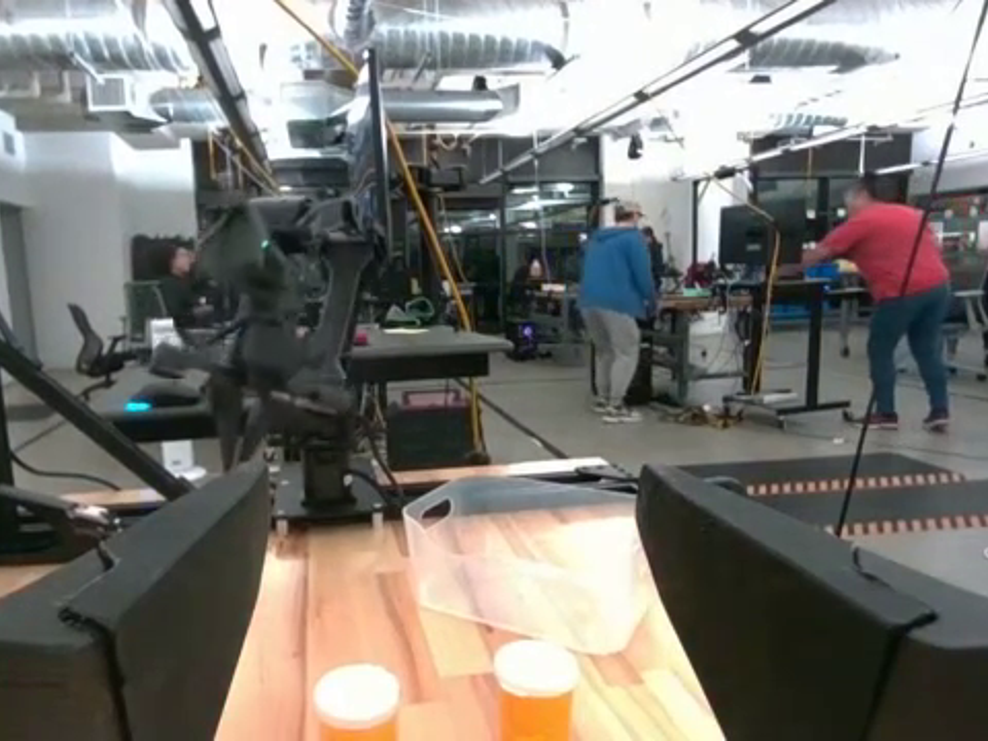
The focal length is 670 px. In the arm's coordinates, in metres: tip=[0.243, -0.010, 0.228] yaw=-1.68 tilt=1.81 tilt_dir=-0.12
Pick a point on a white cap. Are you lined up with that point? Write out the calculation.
White cap: pixel (355, 696)
Where the gripper would land if it went straight down: below the picture
Gap right in the picture ≈ -0.038 m
Gap up in the picture ≈ 0.221 m
Picture right, in the arm's axes = (cos(yaw), sin(yaw)) = (cos(-1.68), sin(-1.68)) = (-0.109, -0.994)
Picture up, in the arm's axes = (-sin(yaw), cos(yaw)) = (0.994, -0.109)
Move = gap right × picture right + gap up × picture up = -0.038 × (-0.109, -0.994) + 0.221 × (0.994, -0.109) = (0.224, 0.014) m
New position = tip + move = (0.243, -0.010) + (0.224, 0.014) = (0.467, 0.004) m
Length of the move = √(0.224² + 0.014²) = 0.224 m
Lined up (within 0.02 m)? 0.224 ≥ 0.02, so no
